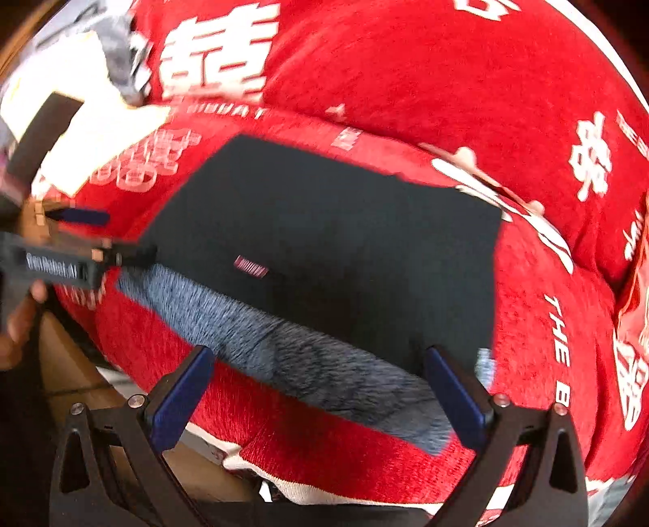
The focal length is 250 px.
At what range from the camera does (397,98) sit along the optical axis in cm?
34.2

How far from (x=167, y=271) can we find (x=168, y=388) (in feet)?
0.32

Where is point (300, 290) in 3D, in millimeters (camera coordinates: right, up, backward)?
(-11, -8, -145)

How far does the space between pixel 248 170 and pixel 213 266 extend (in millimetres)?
104

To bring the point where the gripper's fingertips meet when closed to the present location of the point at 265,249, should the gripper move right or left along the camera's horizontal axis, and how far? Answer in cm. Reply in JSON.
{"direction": "left", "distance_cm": 3.5}

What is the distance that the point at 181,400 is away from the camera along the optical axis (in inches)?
2.99

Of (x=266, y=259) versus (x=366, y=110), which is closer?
(x=266, y=259)

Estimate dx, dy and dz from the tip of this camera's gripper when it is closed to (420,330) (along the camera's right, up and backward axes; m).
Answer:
(0.057, 0.005, -0.003)

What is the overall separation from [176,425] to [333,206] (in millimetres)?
169

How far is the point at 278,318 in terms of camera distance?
0.445 feet

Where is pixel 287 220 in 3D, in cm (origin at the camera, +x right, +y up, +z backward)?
(-2.2, 4.0, -17.5)

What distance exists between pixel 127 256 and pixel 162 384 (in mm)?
94

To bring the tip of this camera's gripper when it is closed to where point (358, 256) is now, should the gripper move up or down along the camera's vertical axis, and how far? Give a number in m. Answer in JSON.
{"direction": "up", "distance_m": 0.050}

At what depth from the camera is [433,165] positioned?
37.5 centimetres

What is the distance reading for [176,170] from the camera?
322 millimetres

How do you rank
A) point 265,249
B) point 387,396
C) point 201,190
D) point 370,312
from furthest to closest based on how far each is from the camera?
point 201,190
point 265,249
point 370,312
point 387,396

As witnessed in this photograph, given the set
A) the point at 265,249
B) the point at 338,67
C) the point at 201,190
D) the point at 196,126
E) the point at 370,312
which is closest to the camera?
the point at 370,312

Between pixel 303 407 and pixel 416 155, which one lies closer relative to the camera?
pixel 303 407

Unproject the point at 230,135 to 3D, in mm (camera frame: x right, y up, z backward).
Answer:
(-169, 271, -402)

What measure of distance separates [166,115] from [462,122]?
0.61 meters

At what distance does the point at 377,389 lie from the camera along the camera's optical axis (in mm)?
118

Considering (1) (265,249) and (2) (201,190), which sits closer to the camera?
(1) (265,249)

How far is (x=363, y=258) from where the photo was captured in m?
0.16

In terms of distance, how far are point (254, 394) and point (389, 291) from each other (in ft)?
0.41

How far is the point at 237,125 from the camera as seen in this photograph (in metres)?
0.42

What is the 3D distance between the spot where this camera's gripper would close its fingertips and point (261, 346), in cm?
3.2

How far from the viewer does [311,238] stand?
167mm
